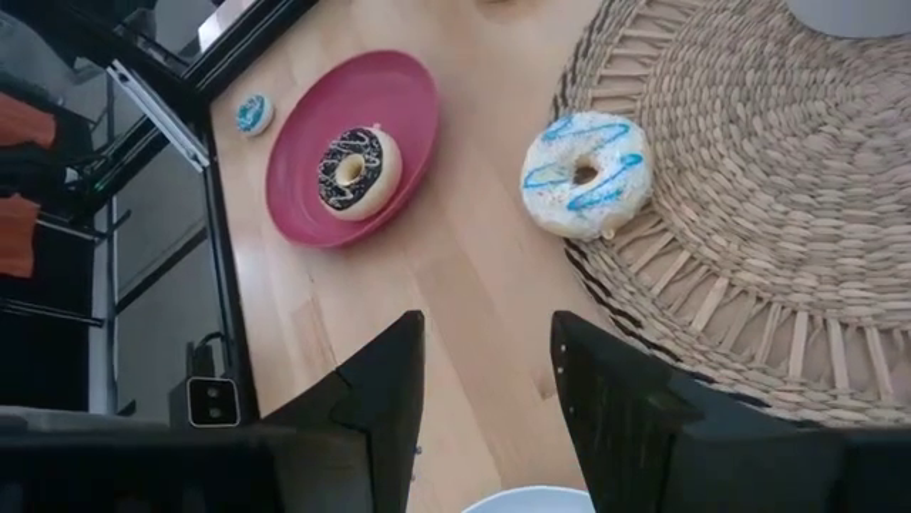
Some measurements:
Which way and how far, horizontally and vertically, to line the fingers up with the cream-white donut seen at x=587, y=171 in centimeters? Answer: Shift 7.4 centimetres right and 0.1 centimetres up.
I need the approach-axis distance from the fingertips to the cream-white donut seen at x=587, y=171. (in centimeters) Answer: About 19.8 centimetres.
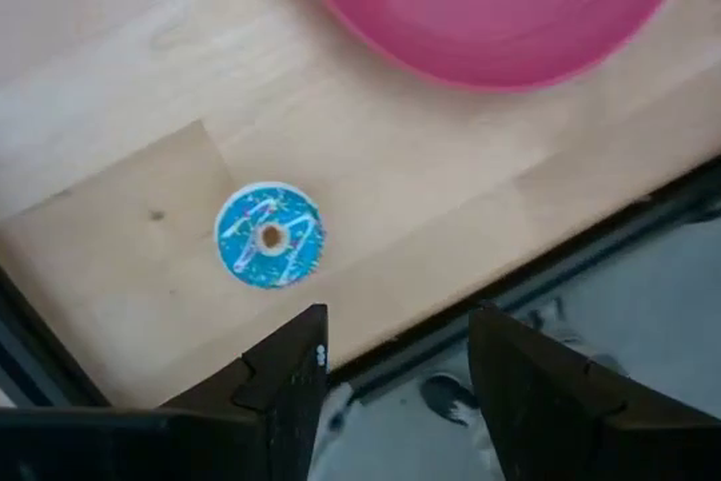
I need the approach-axis distance from the fingertips to the small teal donut seen at x=267, y=235. (in centimeters) Answer: About 8.4 centimetres.
